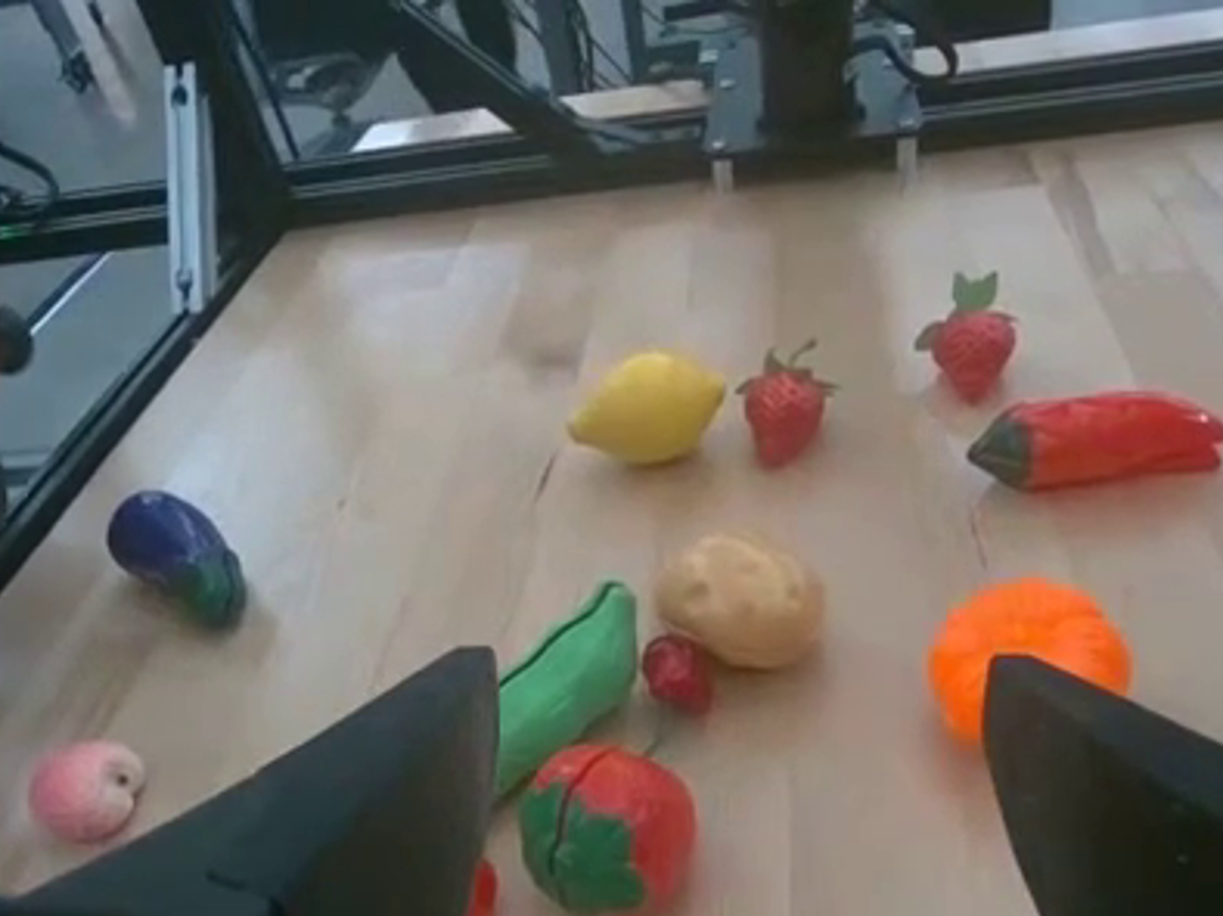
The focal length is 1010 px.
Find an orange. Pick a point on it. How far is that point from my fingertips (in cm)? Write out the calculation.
Where the fingertips would meet: at (743, 723), depth ~ 10.9 cm
Orange: at (1038, 619), depth ~ 27.1 cm
Ahead = object depth - fingertip depth = 27.1 - 10.9 = 16.2 cm
Right of the fingertips ~ 9.6 cm
Down from the fingertips ~ 0.0 cm
Distance = sqrt(ahead**2 + right**2 + down**2) = sqrt(16.2**2 + 9.6**2 + 0.0**2) = 18.8 cm
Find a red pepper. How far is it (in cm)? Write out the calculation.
Position in the image: (1100, 436)
Edges: (969, 453), (1221, 424)
Apparent size = sqrt((1221 - 969)**2 + (453 - 424)**2) = 254 px
Real size ~ 8.7 cm
Depth = focal length * real size / apparent size = 1010 * 8.7 / 254 = 34.6 cm
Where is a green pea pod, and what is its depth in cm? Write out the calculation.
Position in the image: (569, 681)
Edges: (528, 656), (592, 724)
Apparent size = sqrt((592 - 528)**2 + (724 - 656)**2) = 93 px
Real size ~ 2.8 cm
Depth = focal length * real size / apparent size = 1010 * 2.8 / 93 = 30.4 cm
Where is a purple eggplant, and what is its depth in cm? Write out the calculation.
Position in the image: (169, 548)
Edges: (159, 590), (209, 519)
Apparent size = sqrt((209 - 159)**2 + (590 - 519)**2) = 87 px
Real size ~ 3.2 cm
Depth = focal length * real size / apparent size = 1010 * 3.2 / 87 = 37.1 cm
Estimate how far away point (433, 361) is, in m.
0.51
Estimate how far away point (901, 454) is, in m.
0.39
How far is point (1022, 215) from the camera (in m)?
0.52
